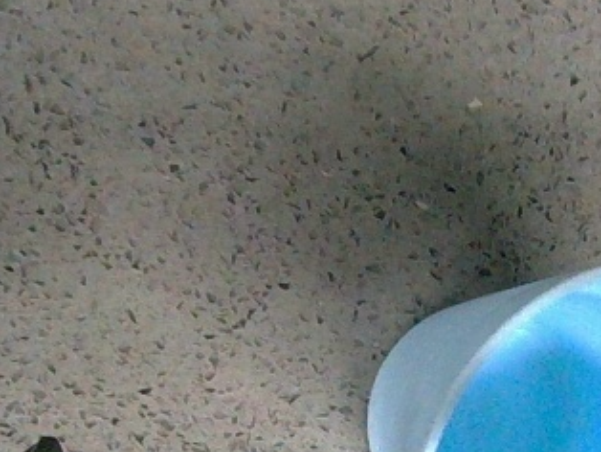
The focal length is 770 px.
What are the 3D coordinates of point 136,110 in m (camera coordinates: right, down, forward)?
(-0.038, -0.027, 0.183)

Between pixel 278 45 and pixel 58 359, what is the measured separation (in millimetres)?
91

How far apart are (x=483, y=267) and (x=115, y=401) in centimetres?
9.5

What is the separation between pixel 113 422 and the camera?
176mm

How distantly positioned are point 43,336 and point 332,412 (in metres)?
0.071

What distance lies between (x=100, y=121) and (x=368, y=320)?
0.259 ft

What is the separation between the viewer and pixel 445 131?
191 mm

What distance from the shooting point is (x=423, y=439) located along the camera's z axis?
0.332ft

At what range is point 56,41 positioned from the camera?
182 millimetres

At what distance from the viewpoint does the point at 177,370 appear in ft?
0.587

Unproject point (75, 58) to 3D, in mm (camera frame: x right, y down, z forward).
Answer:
(-52, -39, 183)

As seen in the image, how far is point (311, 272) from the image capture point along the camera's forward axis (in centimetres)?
18.4

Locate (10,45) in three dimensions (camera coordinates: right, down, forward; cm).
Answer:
(-6.7, -4.1, 18.1)

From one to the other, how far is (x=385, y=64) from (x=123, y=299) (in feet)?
0.278

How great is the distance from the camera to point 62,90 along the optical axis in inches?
7.15

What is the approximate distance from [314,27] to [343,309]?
0.068m

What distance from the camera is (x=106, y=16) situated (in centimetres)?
18.4

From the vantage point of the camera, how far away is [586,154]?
0.639 feet
